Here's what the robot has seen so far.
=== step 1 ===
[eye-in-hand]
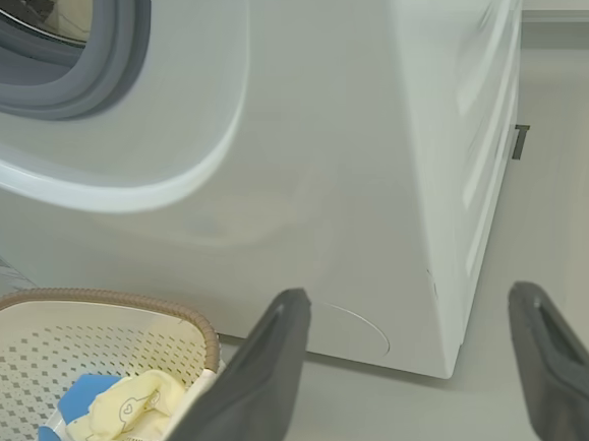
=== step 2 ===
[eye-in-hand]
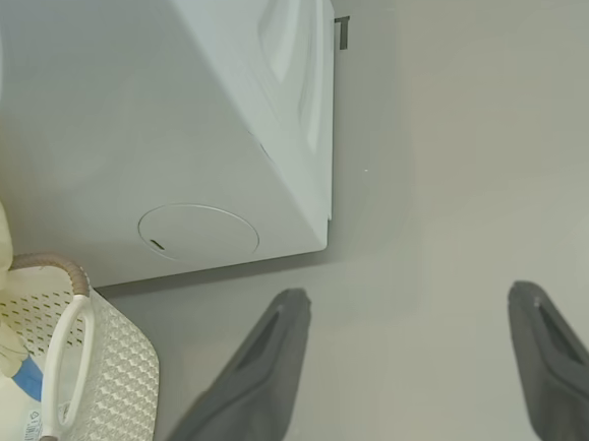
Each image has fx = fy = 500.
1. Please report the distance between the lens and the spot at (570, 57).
58.2 cm
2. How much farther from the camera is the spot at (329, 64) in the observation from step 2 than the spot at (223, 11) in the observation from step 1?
38.6 cm
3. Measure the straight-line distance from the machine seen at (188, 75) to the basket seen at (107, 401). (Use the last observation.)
27.1 cm
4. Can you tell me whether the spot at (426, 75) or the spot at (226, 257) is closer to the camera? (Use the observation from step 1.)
The spot at (426, 75)
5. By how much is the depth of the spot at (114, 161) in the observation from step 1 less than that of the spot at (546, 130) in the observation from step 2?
10.3 cm
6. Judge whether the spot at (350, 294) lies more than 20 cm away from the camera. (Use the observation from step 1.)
Yes
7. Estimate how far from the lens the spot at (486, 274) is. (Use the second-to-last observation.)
54.8 cm
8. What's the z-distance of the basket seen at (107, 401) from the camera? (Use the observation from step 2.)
44.5 cm
